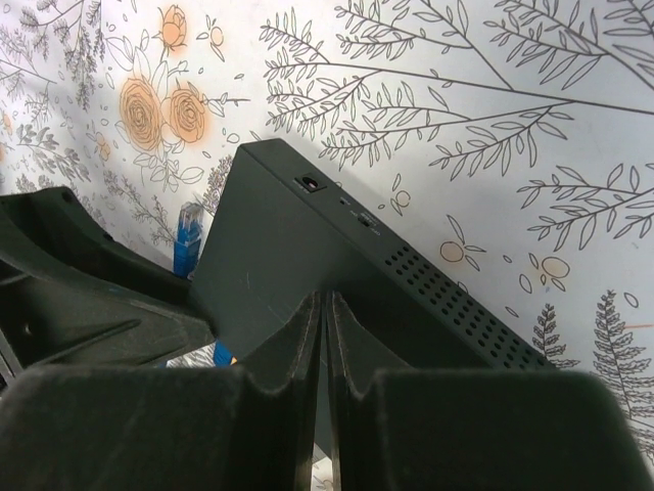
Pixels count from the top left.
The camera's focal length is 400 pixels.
How do the spot at pixel (248, 253) and the spot at pixel (556, 309) compare, which is closer to the camera? spot at pixel (556, 309)
Is the spot at pixel (156, 32) farther from the camera than the spot at pixel (594, 185), or is it the other way around? spot at pixel (156, 32)
How much more distant than the spot at pixel (417, 104) is the spot at pixel (183, 293)? Use centimeters. No need to be exact. 9
How far does the spot at pixel (156, 32) sit from the spot at pixel (556, 309)? Use centimeters. No need to be exact. 21
